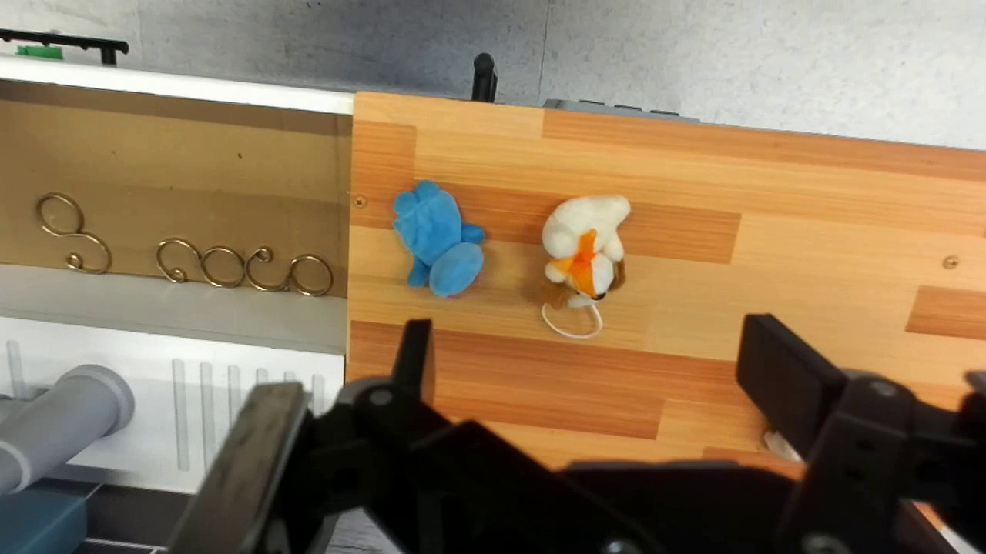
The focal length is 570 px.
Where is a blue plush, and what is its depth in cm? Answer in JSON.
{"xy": [434, 238], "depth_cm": 32.3}
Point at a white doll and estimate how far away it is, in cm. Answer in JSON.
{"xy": [582, 231], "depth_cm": 33.4}
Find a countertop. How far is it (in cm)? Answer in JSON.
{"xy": [816, 269], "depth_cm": 35.3}
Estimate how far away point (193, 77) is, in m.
0.350
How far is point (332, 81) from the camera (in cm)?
89.2
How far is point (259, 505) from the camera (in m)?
0.084
